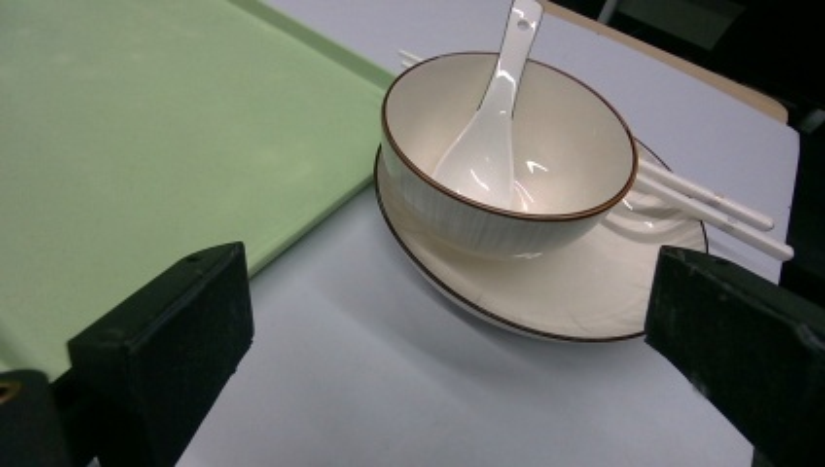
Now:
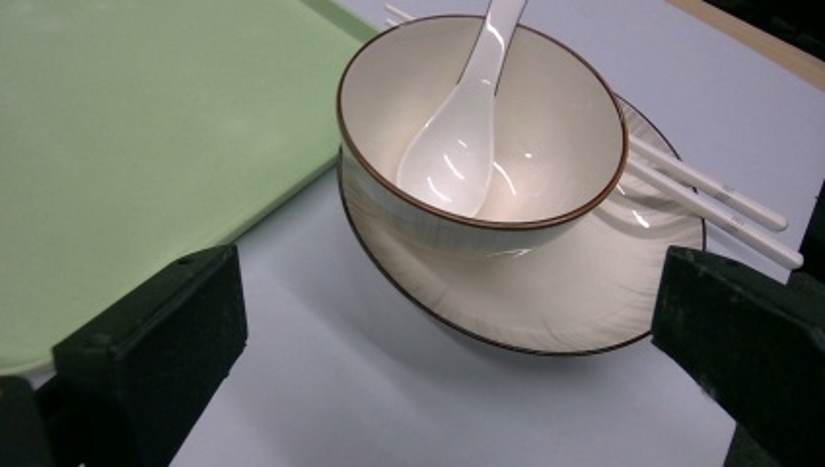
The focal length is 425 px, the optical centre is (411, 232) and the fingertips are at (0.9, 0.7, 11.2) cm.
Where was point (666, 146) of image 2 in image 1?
[659, 163]
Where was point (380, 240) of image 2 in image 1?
[417, 251]
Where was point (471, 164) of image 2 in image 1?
[495, 177]
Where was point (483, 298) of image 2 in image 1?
[515, 298]
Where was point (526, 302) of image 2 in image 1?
[552, 300]
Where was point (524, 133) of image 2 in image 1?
[540, 151]
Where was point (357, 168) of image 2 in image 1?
[400, 177]
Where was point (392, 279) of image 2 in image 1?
[436, 278]
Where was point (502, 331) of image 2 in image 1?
[536, 323]
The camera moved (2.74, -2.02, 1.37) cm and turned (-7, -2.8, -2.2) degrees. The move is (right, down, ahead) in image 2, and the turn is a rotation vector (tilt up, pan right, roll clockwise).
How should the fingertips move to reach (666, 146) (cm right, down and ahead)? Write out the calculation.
Same point in image 1: (659, 163)
Lens distortion: small
Without the rotation = (659, 163) rotated by (7, 2.8, 2.2) degrees = (699, 116)
Disparity in x = 699 - 666 = 33 px
Pixels from centre = 699 - 411 = 288 px
Depth = (focal length * move right - pixels from centre * move ahead) / disparity = (425 * 2.74 - 288 * 1.37) / 33 = (1164.5 - 394.56) / 33 = 769.94 / 33 = 23.3 cm
Right of the camera: about 14.2 cm
Down from the camera: about -4.8 cm
Offset = (right, down, depth) - fingertips = (14.2, -4.8, 23.3) - (0.9, 0.7, 11.2) = (13.3, -5.5, 12.1) cm
Is that point where the fingertips would close? no
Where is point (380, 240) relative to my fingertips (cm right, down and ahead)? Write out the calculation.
Same point in image 1: (417, 251)
Lens distortion: small
Without the rotation = (417, 251) rotated by (7, 2.8, 2.2) degrees = (438, 200)
Disparity in x = 438 - 380 = 58 px
Pixels from centre = 438 - 411 = 27 px
Depth = (focal length * move right - pixels from centre * move ahead) / disparity = (425 * 2.74 - 27 * 1.37) / 58 = (1164.5 - 36.99) / 58 = 1127.51 / 58 = 19.4 cm
Right of the camera = (x - centre x) * depth / focal length = (380 - 411) * 19.4 / 425 = -1.4 cm
Down from the camera = (y - centre y) * depth / focal length = (240 - 232) * 19.4 / 425 = 0.4 cm
Offset = (right, down, depth) - fingertips = (-1.4, 0.4, 19.4) - (0.9, 0.7, 11.2) = (-2.3, -0.3, 8.2) cm
Is that point where the fingertips would close? no
